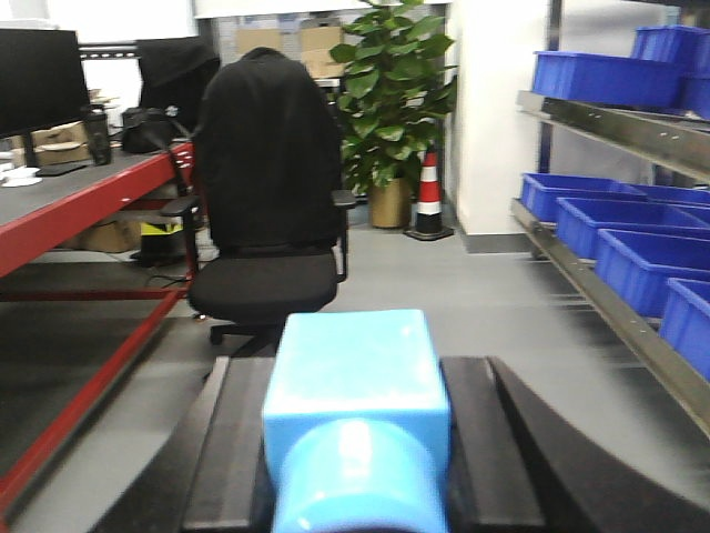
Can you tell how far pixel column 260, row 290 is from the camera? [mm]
Looks like 1744 mm.
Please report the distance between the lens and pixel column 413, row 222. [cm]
Roughly 349.2 cm.
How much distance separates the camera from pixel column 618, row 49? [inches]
102.1 in.
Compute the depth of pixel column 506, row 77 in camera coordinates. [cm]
It's about 265.0 cm away.
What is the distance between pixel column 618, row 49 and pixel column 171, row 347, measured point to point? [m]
approx 2.387 m
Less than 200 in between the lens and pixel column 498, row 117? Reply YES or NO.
YES
